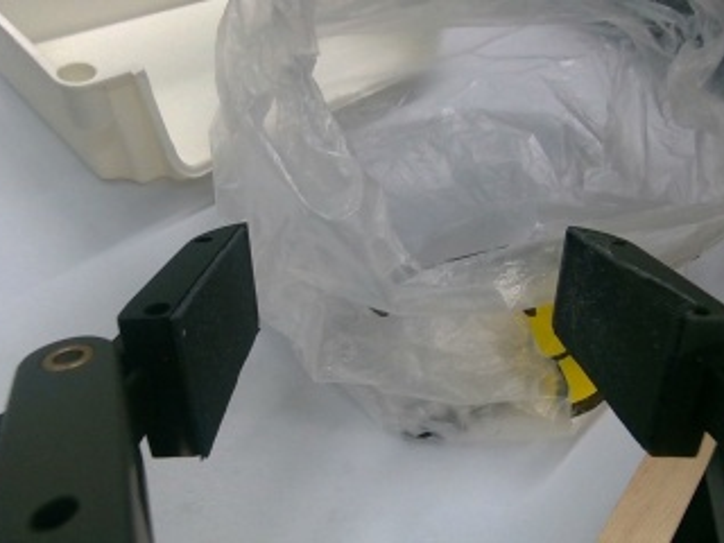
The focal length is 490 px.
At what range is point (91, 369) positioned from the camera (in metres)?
0.067

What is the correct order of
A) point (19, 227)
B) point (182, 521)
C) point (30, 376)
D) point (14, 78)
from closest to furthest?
point (30, 376), point (182, 521), point (19, 227), point (14, 78)

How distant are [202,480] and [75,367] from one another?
0.153 meters

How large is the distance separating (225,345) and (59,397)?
0.102 ft

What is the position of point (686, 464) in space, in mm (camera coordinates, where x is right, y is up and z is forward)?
(164, -98, 241)

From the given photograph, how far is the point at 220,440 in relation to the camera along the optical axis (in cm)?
21.1

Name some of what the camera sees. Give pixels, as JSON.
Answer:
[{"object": "plastic bag", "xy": [483, 213]}]

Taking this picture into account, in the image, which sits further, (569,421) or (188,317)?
(569,421)

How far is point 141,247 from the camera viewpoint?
26.7 centimetres

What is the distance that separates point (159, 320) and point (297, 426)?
0.161 metres

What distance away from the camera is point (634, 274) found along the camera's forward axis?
82 mm

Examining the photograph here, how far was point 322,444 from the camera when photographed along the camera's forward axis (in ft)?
0.711

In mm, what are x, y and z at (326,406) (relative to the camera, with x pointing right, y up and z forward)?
(-16, -62, 228)

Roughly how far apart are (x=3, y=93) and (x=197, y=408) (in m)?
0.351

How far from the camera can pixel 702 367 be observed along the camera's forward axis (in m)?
0.073

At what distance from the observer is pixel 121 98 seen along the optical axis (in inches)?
9.29

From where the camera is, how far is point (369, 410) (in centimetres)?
22.7

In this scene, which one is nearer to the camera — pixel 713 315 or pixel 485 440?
pixel 713 315
